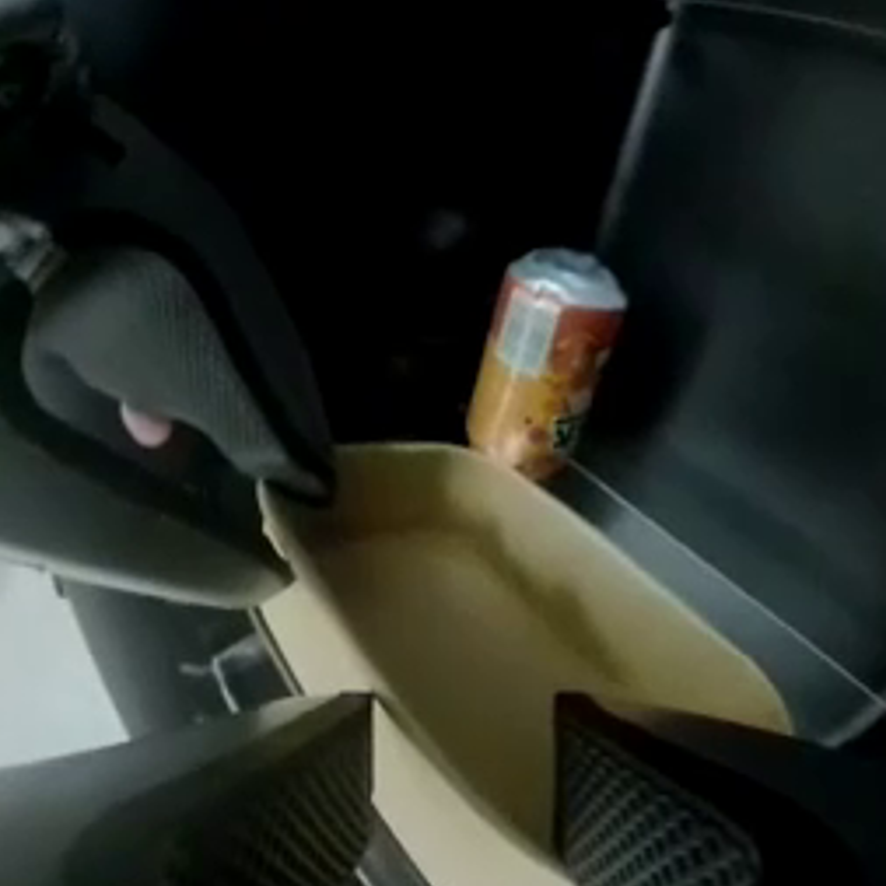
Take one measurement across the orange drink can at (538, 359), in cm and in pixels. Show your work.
True size ~ 5.9 cm
Edge pixels: (489, 343), (599, 380)
Apparent size = sqrt((599 - 489)**2 + (380 - 343)**2) = 116 px
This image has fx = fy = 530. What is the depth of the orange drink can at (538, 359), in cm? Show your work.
Depth = focal length * true size / apparent size = 530 * 5.9 / 116 = 27.0 cm
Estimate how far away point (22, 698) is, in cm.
59.8
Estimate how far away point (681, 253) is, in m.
0.285
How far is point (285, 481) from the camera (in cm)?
13.6
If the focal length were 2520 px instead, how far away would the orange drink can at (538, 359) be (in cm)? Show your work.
Depth = focal length * true size / apparent size = 2520 * 5.9 / 116 = 128.2 cm
